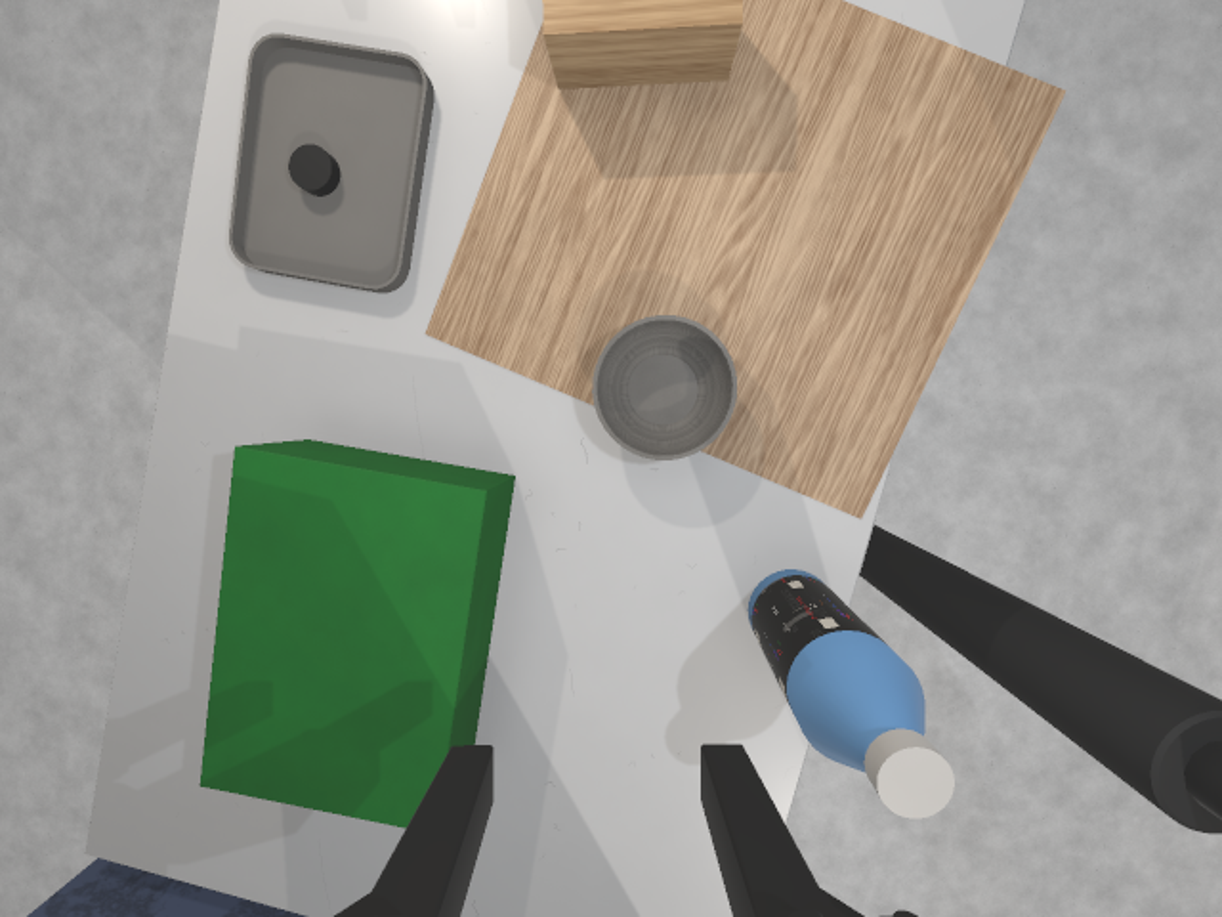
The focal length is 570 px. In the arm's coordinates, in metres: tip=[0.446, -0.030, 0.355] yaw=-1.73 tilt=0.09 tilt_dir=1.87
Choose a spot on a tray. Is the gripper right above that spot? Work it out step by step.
Tray: pixel (367, 146)
Spot straight below the gripper: (629, 522)
Offset right in the picture ≈ -0.189 m
Offset up in the picture ≈ 0.267 m
Picture right, in the arm's axes = (cos(yaw), sin(yaw)) = (cos(-1.73), sin(-1.73)) = (-0.159, -0.987)
Picture up, in the arm's axes = (-sin(yaw), cos(yaw)) = (0.987, -0.159)
Move = offset right × picture right + offset up × picture up = -0.189 × (-0.159, -0.987) + 0.267 × (0.987, -0.159) = (0.294, 0.144) m
Target = tip + move = (0.446, -0.030) + (0.294, 0.144) = (0.740, 0.114) m
Length of the move = √(0.294² + 0.144²) = 0.327 m
Lined up (within 0.02 m)? 0.327 ≥ 0.02, so no
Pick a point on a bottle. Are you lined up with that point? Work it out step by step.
Bottle: pixel (850, 690)
Spot straight below the gripper: (629, 522)
Offset right in the picture ≈ 0.107 m
Offset up in the picture ≈ -0.045 m
Picture right, in the arm's axes = (cos(yaw), sin(yaw)) = (cos(-1.73), sin(-1.73)) = (-0.159, -0.987)
Picture up, in the arm's axes = (-sin(yaw), cos(yaw)) = (0.987, -0.159)
Move = offset right × picture right + offset up × picture up = 0.107 × (-0.159, -0.987) + (-0.045) × (0.987, -0.159) = (-0.061, -0.098) m
Target = tip + move = (0.446, -0.030) + (-0.061, -0.098) = (0.385, -0.128) m
Length of the move = √((-0.061)² + (-0.098)²) = 0.115 m
Lined up (within 0.02 m)? 0.115 ≥ 0.02, so no
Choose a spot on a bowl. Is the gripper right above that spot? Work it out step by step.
Bowl: pixel (665, 386)
Spot straight below the gripper: (629, 522)
Offset right in the picture ≈ 0.025 m
Offset up in the picture ≈ 0.099 m
Picture right, in the arm's axes = (cos(yaw), sin(yaw)) = (cos(-1.73), sin(-1.73)) = (-0.159, -0.987)
Picture up, in the arm's axes = (-sin(yaw), cos(yaw)) = (0.987, -0.159)
Move = offset right × picture right + offset up × picture up = 0.025 × (-0.159, -0.987) + 0.099 × (0.987, -0.159) = (0.094, -0.040) m
Target = tip + move = (0.446, -0.030) + (0.094, -0.040) = (0.540, -0.070) m
Length of the move = √(0.094² + (-0.040)²) = 0.102 m
Lined up (within 0.02 m)? 0.102 ≥ 0.02, so no
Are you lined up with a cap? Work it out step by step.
Cap: pixel (314, 170)
Spot straight below the gripper: (629, 522)
Offset right in the picture ≈ -0.222 m
Offset up in the picture ≈ 0.246 m
Picture right, in the arm's axes = (cos(yaw), sin(yaw)) = (cos(-1.73), sin(-1.73)) = (-0.159, -0.987)
Picture up, in the arm's axes = (-sin(yaw), cos(yaw)) = (0.987, -0.159)
Move = offset right × picture right + offset up × picture up = -0.222 × (-0.159, -0.987) + 0.246 × (0.987, -0.159) = (0.278, 0.180) m
Target = tip + move = (0.446, -0.030) + (0.278, 0.180) = (0.724, 0.150) m
Length of the move = √(0.278² + 0.180²) = 0.331 m
Lined up (within 0.02 m)? 0.331 ≥ 0.02, so no
